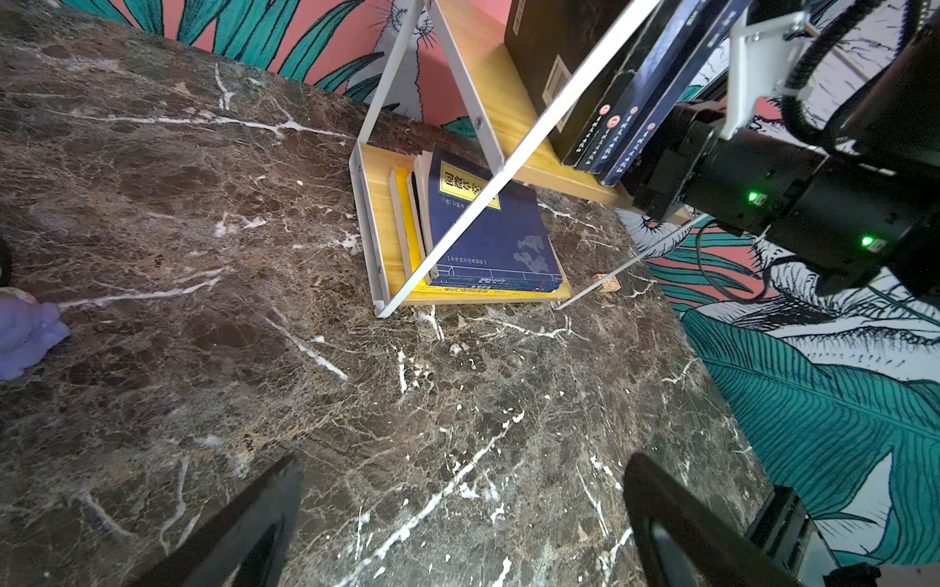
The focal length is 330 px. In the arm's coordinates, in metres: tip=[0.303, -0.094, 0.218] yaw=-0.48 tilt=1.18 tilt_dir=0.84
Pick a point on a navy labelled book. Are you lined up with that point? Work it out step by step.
Navy labelled book: pixel (501, 255)
Spot straight below the gripper: (312, 521)
Gap right in the picture ~ 0.130 m
Gap up in the picture ~ 0.229 m
Picture right, in the arm's axes = (cos(yaw), sin(yaw)) = (cos(-0.48), sin(-0.48)) = (0.887, -0.462)
Picture up, in the arm's axes = (-sin(yaw), cos(yaw)) = (0.462, 0.887)
Move = gap right * picture right + gap up * picture up = 0.130 * (0.887, -0.462) + 0.229 * (0.462, 0.887) = (0.221, 0.143) m
New position = tip + move = (0.303, -0.094) + (0.221, 0.143) = (0.524, 0.049) m
Distance to move = sqrt(0.221**2 + 0.143**2) = 0.263 m
Lined up (within 0.02 m)? 0.263 >= 0.02, so no
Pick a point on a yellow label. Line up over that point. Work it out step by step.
Yellow label: pixel (461, 184)
Spot straight below the gripper: (312, 521)
Gap right in the picture ~ 0.068 m
Gap up in the picture ~ 0.285 m
Picture right, in the arm's axes = (cos(yaw), sin(yaw)) = (cos(-0.48), sin(-0.48)) = (0.887, -0.462)
Picture up, in the arm's axes = (-sin(yaw), cos(yaw)) = (0.462, 0.887)
Move = gap right * picture right + gap up * picture up = 0.068 * (0.887, -0.462) + 0.285 * (0.462, 0.887) = (0.192, 0.221) m
New position = tip + move = (0.303, -0.094) + (0.192, 0.221) = (0.495, 0.127) m
Distance to move = sqrt(0.192**2 + 0.221**2) = 0.293 m
Lined up before the move (within 0.02 m)? 0.293 >= 0.02, so no
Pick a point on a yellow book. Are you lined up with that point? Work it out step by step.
Yellow book: pixel (399, 174)
Spot straight below the gripper: (312, 521)
Gap right in the picture ~ 0.009 m
Gap up in the picture ~ 0.307 m
Picture right, in the arm's axes = (cos(yaw), sin(yaw)) = (cos(-0.48), sin(-0.48)) = (0.887, -0.462)
Picture up, in the arm's axes = (-sin(yaw), cos(yaw)) = (0.462, 0.887)
Move = gap right * picture right + gap up * picture up = 0.009 * (0.887, -0.462) + 0.307 * (0.462, 0.887) = (0.150, 0.268) m
New position = tip + move = (0.303, -0.094) + (0.150, 0.268) = (0.453, 0.174) m
Distance to move = sqrt(0.150**2 + 0.268**2) = 0.307 m
Lined up (within 0.02 m)? 0.307 >= 0.02, so no
